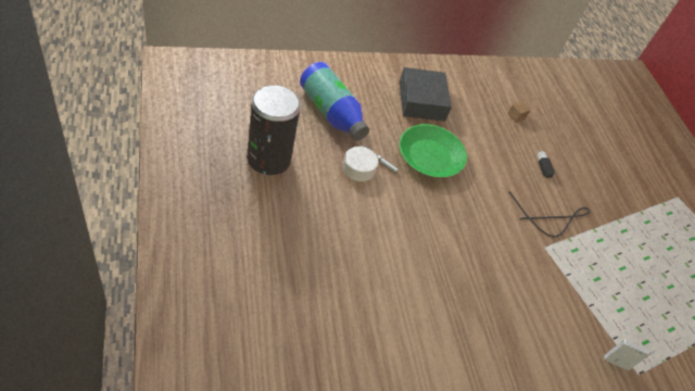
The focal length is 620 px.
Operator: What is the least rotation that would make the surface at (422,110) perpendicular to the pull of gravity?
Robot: about 90 deg
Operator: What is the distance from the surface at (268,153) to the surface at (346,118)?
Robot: about 5.9 in
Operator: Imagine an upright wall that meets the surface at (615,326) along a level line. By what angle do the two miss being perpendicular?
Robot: about 0 deg
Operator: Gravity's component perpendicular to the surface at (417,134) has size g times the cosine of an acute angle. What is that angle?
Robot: about 37 deg
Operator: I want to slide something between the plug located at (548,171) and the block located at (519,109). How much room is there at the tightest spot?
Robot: about 3.0 in
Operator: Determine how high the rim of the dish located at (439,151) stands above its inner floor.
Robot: about 0.6 in
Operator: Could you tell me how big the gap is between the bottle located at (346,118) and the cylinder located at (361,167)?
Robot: about 0.6 in
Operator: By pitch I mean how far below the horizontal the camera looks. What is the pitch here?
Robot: about 51 deg
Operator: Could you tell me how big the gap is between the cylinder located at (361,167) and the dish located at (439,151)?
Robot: about 1.7 in
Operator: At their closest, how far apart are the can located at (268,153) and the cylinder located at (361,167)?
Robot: about 3.1 in
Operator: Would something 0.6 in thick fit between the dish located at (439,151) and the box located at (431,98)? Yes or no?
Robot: yes
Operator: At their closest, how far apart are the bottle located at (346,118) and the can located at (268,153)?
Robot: about 3.2 in
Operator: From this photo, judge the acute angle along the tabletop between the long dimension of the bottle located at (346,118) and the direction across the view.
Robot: about 57 deg
